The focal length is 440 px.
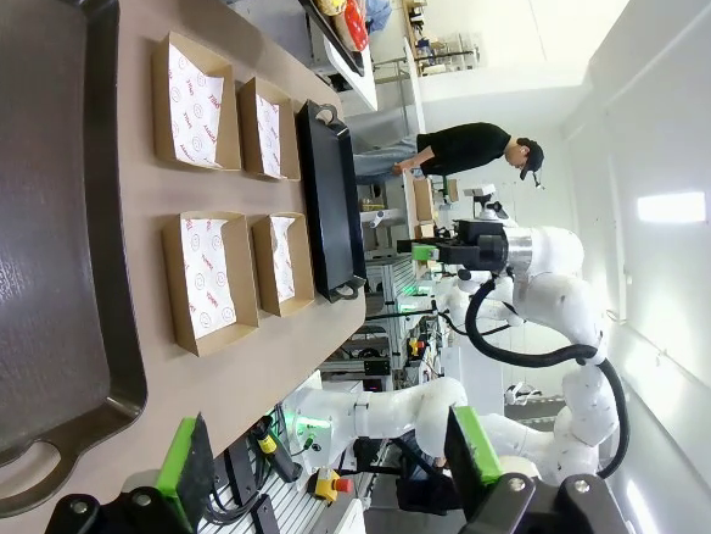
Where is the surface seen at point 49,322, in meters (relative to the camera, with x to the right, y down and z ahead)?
(-0.225, 0.040, 0.268)

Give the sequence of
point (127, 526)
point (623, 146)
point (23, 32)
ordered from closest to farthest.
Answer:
point (127, 526) < point (23, 32) < point (623, 146)

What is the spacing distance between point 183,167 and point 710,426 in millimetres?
3000

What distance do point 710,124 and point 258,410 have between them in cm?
272.6

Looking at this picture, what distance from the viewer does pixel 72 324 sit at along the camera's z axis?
0.291 meters

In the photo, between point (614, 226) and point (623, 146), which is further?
point (614, 226)

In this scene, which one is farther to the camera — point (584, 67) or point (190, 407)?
point (584, 67)

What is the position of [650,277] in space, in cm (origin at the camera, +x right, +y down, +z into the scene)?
(231.6, 7.0, 291.5)

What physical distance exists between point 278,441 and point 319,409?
0.169 meters

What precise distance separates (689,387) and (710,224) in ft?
3.546

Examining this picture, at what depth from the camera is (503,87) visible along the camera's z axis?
3.926 metres

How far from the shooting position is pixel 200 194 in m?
0.482

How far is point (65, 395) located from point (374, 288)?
2.347 meters

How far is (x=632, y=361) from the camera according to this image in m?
3.255

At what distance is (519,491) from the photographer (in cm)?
8.4

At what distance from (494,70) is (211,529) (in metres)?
4.414

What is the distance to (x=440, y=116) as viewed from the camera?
14.154ft

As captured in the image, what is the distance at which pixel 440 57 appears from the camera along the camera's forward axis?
4103 millimetres

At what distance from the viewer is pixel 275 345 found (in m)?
0.636

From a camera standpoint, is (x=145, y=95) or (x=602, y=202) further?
(x=602, y=202)

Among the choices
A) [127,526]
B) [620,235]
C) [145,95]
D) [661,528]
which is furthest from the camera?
[620,235]

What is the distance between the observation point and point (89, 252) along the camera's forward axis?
31.5 centimetres

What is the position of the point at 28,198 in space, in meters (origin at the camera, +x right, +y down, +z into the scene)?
(-0.237, -0.052, 0.256)
